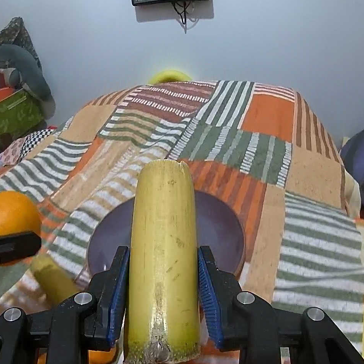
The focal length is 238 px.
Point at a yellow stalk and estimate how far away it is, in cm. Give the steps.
Location: (163, 261)
Endpoints: (129, 265), (197, 266)
Apparent span = √((197 − 129)² + (266 − 265)²) = 68 px
Actual span ≈ 3.0 cm
Distance = focal length × actual span ÷ apparent span = 238 × 3.0 ÷ 68 = 10.5 cm
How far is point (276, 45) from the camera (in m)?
0.932
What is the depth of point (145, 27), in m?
1.050
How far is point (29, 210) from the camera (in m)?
0.156
